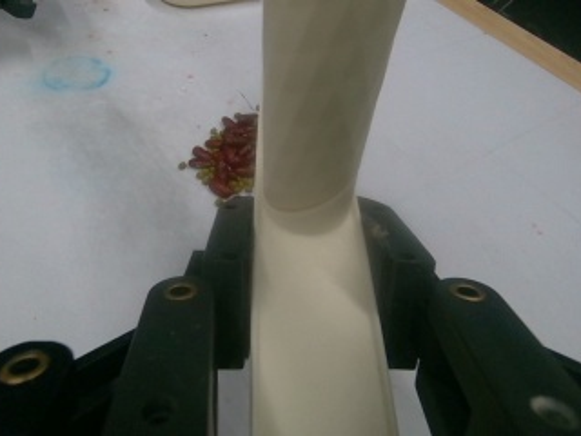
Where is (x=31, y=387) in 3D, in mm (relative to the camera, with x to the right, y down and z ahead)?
(-36, 24, 52)

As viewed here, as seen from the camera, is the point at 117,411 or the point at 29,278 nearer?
the point at 117,411

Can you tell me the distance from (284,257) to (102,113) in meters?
0.240

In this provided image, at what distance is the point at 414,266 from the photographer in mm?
78

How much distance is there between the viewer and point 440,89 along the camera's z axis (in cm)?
35.0

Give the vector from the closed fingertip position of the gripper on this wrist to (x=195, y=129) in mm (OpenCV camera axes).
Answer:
(-70, -69, 163)

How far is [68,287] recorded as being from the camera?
19.6 centimetres

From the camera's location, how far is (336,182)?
0.306 feet

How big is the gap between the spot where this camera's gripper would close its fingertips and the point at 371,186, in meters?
0.167

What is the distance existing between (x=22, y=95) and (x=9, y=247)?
0.132 m

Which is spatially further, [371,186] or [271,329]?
[371,186]

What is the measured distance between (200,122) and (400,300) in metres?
0.235

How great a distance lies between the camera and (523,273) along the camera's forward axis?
247 mm

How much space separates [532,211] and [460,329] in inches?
10.14

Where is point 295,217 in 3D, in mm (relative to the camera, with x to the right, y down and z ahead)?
(1, 0, 98)

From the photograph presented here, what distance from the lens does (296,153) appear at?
0.280 ft

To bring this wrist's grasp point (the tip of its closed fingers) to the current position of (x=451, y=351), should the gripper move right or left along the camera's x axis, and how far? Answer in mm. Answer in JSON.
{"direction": "right", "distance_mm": 23}

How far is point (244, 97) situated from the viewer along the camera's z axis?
0.305 metres

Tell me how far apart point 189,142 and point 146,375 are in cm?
23.3

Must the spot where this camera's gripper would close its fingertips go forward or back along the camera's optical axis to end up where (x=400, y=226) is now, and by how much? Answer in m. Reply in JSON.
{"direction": "back", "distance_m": 0.021}

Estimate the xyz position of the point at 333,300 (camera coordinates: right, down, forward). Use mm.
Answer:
(9, 17, 83)

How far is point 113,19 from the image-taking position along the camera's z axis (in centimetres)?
34.4

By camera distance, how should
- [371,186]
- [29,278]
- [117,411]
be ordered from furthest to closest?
1. [371,186]
2. [29,278]
3. [117,411]

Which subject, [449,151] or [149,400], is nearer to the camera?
[149,400]

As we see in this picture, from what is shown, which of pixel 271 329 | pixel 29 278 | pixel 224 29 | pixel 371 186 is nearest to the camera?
pixel 271 329

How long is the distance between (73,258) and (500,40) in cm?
48.5

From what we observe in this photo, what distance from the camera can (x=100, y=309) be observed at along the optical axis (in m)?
0.192
